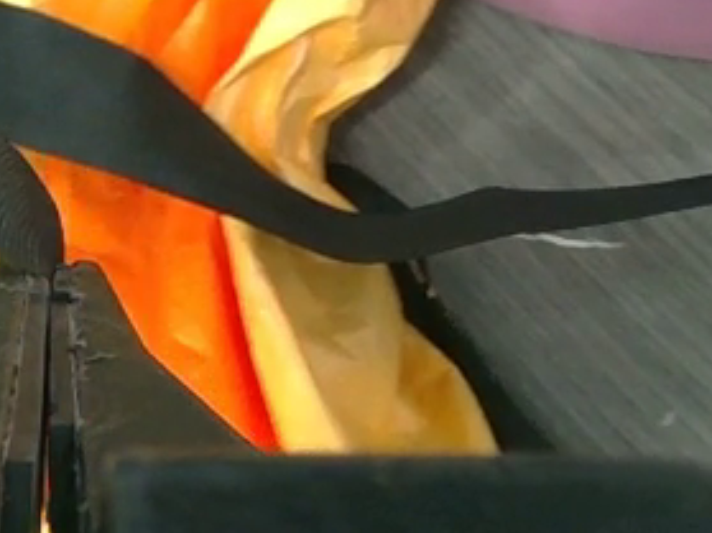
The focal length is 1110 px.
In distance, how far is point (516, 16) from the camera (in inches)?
10.23

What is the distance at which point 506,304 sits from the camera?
0.841 feet

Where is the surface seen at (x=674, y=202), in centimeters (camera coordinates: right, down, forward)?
(6.2, -1.4, 24.5)

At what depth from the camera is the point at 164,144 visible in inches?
7.62

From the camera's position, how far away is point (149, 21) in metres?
0.213

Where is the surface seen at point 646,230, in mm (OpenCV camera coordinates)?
(58, -8, 253)

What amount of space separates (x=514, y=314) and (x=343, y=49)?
0.074 metres

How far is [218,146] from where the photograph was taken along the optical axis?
0.674ft

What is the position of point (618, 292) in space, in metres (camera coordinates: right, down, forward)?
(0.052, 0.005, 0.253)

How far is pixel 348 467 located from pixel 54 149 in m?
0.158

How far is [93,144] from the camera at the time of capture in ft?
0.609

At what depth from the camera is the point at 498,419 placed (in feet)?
0.832

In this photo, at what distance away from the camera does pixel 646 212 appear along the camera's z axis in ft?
0.809

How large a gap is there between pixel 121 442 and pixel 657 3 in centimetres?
17.8

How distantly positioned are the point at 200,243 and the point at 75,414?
0.124 meters

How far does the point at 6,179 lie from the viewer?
5.52 inches
